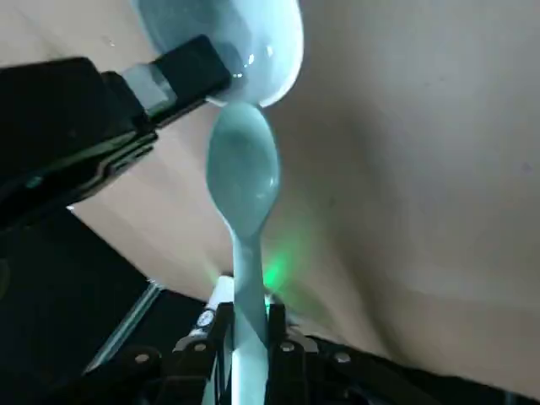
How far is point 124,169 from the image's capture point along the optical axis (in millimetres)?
215

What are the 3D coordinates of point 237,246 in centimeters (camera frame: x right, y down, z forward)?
(-1.5, 1.9, 14.2)

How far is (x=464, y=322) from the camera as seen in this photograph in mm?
470

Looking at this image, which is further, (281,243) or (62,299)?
(62,299)

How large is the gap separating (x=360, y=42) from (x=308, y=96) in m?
0.073

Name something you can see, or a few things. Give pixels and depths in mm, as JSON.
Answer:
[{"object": "small pale spoon", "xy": [245, 175], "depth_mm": 143}]

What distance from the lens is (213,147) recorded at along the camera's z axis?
142mm

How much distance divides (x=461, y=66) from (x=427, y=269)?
27.1 centimetres

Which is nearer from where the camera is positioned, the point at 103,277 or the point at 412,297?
the point at 412,297

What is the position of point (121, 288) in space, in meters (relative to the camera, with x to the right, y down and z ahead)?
(-0.482, 0.274, 1.045)

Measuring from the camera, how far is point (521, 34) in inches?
8.07

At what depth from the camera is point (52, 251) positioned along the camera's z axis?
93.6cm

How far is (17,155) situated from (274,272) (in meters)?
0.567

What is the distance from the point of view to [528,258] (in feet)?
1.088

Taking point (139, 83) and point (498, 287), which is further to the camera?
point (498, 287)

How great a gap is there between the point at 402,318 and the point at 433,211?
0.280 metres

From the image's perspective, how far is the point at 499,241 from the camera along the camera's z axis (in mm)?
334

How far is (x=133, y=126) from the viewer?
0.178m
